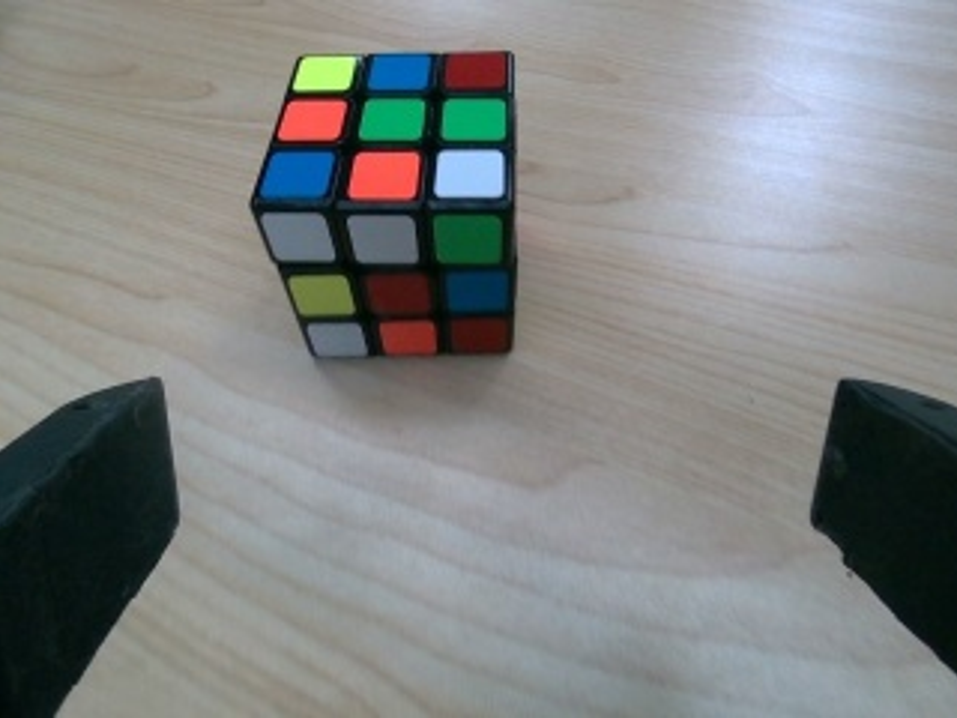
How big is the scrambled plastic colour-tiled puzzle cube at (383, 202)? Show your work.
Actual size ≈ 7.7 cm
Endpoints: (381, 53), (386, 353)
Size in pixels = √((386 − 381)² + (353 − 53)²) = 300 px
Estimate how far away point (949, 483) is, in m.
0.07
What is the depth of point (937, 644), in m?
0.07
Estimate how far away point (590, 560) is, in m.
0.15
